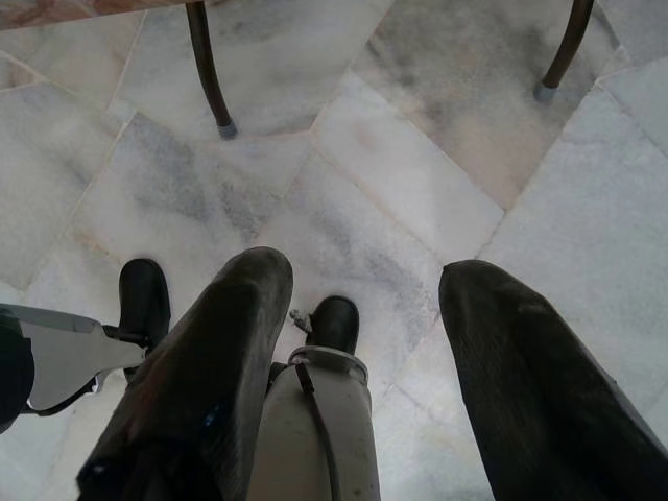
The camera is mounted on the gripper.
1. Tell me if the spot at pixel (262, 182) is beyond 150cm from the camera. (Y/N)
N
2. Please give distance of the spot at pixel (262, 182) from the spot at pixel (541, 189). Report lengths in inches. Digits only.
16.5
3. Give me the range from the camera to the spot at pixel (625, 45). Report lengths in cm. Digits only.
61.4
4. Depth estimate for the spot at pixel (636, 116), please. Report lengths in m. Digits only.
0.613
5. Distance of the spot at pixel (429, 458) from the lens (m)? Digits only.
0.622
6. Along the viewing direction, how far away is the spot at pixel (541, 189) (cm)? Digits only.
61.9
